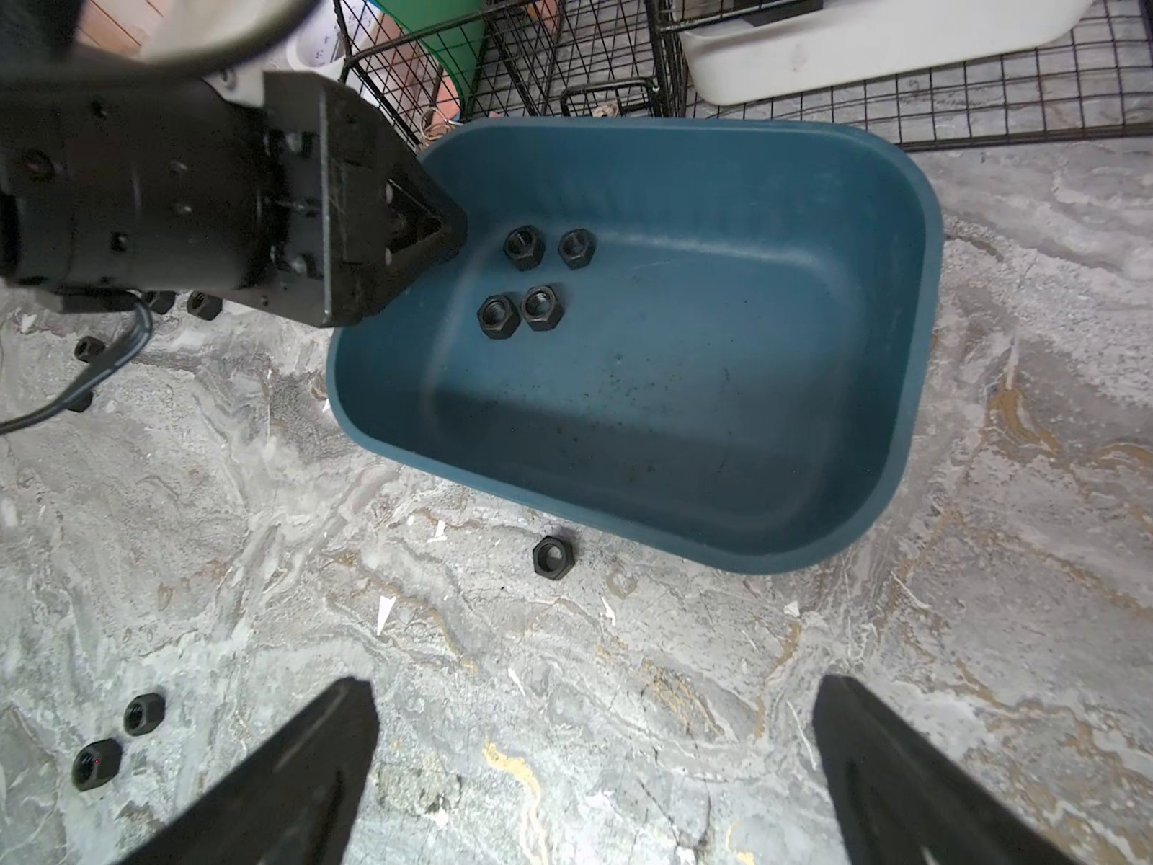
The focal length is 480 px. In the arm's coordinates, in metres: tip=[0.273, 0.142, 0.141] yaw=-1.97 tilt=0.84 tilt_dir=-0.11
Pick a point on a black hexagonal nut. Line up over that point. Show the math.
Black hexagonal nut: at (95, 767)
Going straight down, the gripper lands at: (692, 648)
Offset right in the image ≈ -0.342 m
Offset up in the image ≈ -0.067 m
Image right, in the arm's axes = (cos(yaw), sin(yaw)) = (cos(-1.97), sin(-1.97)) = (-0.389, -0.921)
Image up, in the arm's axes = (-sin(yaw), cos(yaw)) = (0.921, -0.389)
Move = offset right · image right + offset up · image up = -0.342 · (-0.389, -0.921) + (-0.067) · (0.921, -0.389) = (0.071, 0.341) m
New position = tip + move = (0.273, 0.142) + (0.071, 0.341) = (0.344, 0.483) m
Distance to move = √(0.071² + 0.341²) = 0.348 m
Lined up already (within 0.02 m)? 0.348 ≥ 0.02, so no
